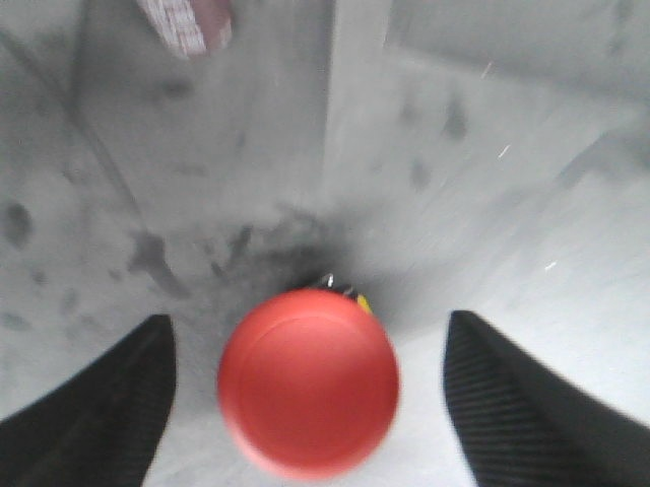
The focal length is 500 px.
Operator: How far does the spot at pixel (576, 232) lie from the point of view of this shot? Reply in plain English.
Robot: The spot at pixel (576, 232) is at a depth of 18.9 centimetres.
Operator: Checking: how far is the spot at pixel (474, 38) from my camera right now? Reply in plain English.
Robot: In this image, the depth of the spot at pixel (474, 38) is roughly 19.6 centimetres.
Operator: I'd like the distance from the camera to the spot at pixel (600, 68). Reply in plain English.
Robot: The camera is separated from the spot at pixel (600, 68) by 19.6 centimetres.
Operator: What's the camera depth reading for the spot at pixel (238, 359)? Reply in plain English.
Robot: The distance between the lens and the spot at pixel (238, 359) is 10.7 centimetres.
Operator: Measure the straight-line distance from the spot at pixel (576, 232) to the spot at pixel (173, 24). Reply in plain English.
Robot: The spot at pixel (576, 232) and the spot at pixel (173, 24) sit about 16.2 centimetres from each other.
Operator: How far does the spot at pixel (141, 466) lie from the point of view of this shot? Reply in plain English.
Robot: The camera's distance to the spot at pixel (141, 466) comes out to 9.8 centimetres.
